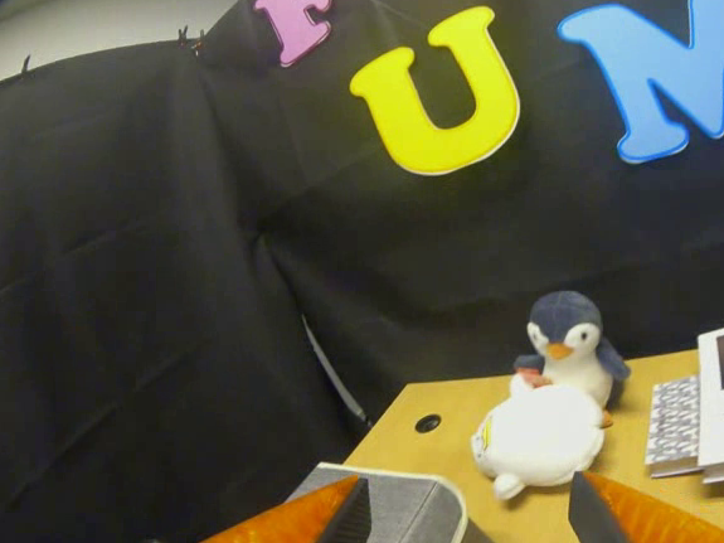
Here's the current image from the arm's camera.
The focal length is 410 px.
Along the camera's viewing axis, the white plush toy located at column 540, row 440 is 40 centimeters out.
Along the camera's viewing axis, the surface at column 237, row 238 is 116 centimeters out.
Along the camera's viewing axis, the surface at column 625, row 51 is 45 centimeters out.
Along the camera's viewing axis, the surface at column 588, row 231 is 61 centimeters out.
Along the camera's viewing axis, the surface at column 393, row 349 is 103 centimeters out.
